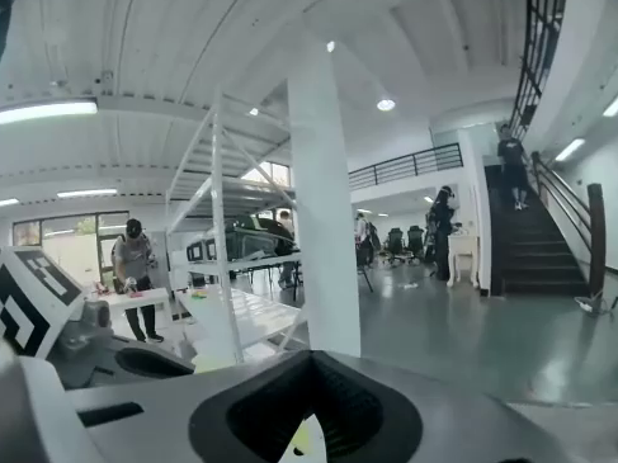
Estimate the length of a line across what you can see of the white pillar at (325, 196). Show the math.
Physical size ≈ 32.6 cm
Edge pixels: (295, 199), (351, 195)
Size in pixels = √((351 − 295)² + (199 − 195)²) = 56 px
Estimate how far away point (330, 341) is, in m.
1.059
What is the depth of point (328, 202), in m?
1.006
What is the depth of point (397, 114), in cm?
473.5
